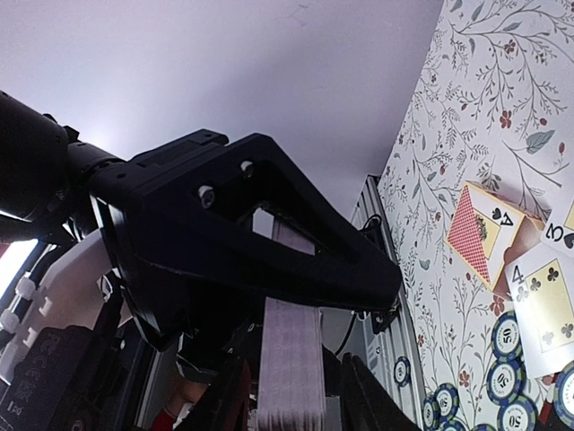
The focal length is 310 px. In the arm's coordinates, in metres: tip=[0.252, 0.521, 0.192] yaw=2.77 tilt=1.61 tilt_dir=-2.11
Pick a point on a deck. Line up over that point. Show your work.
Deck: at (291, 359)
Going straight down, the gripper lands at: (292, 370)
Offset right in the image ≈ 0.022 m
Offset up in the image ≈ -0.019 m, after correcting for the viewing angle (in raw pixels, the point is above the landing spot)
Image right, in the arm's axes = (cos(yaw), sin(yaw)) = (cos(2.77), sin(2.77)) = (-0.932, 0.363)
Image up, in the arm's axes = (-sin(yaw), cos(yaw)) = (-0.363, -0.932)
Move = offset right * image right + offset up * image up = 0.022 * (-0.932, 0.363) + (-0.019) * (-0.363, -0.932) = (-0.014, 0.026) m
Goal = tip + move = (0.252, 0.521) + (-0.014, 0.026) = (0.238, 0.547) m
Length of the move = sqrt((-0.014)^2 + 0.026^2) = 0.030 m
Lined up already (within 0.02 m)? 0.030 >= 0.02, so no
